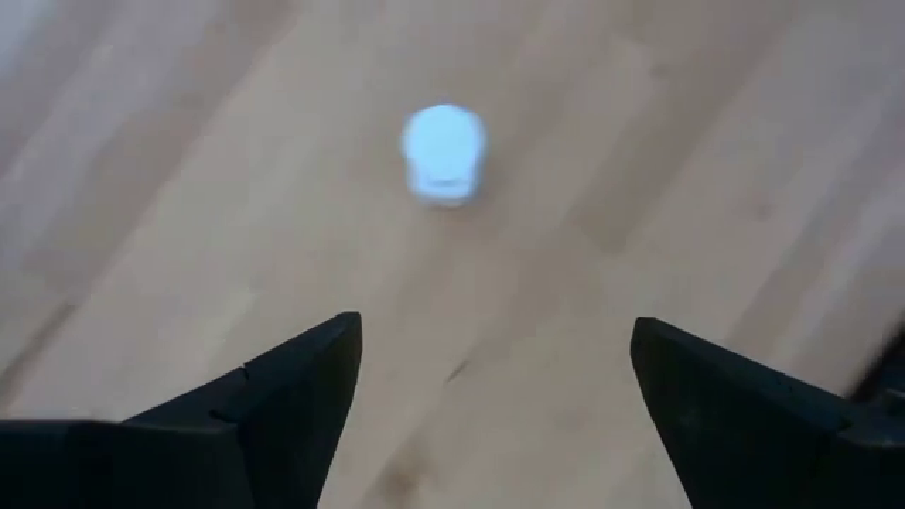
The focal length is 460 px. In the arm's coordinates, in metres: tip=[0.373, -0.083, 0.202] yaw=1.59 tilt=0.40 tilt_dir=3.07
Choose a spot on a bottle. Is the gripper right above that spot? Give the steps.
Bottle: at (446, 153)
Going straight down, the gripper lands at: (461, 303)
Gap right in the image ≈ -0.010 m
Gap up in the image ≈ 0.079 m
Image right, in the arm's axes = (cos(yaw), sin(yaw)) = (cos(1.59), sin(1.59)) = (-0.019, 1.000)
Image up, in the arm's axes = (-sin(yaw), cos(yaw)) = (-1.000, -0.019)
Move = gap right × image right + gap up × image up = -0.010 × (-0.019, 1.000) + 0.079 × (-1.000, -0.019) = (-0.079, -0.012) m
Target = tip + move = (0.373, -0.083) + (-0.079, -0.012) = (0.294, -0.095) m
Distance to move = √((-0.079)² + (-0.012)²) = 0.080 m
Lined up (within 0.02 m)? 0.080 ≥ 0.02, so no
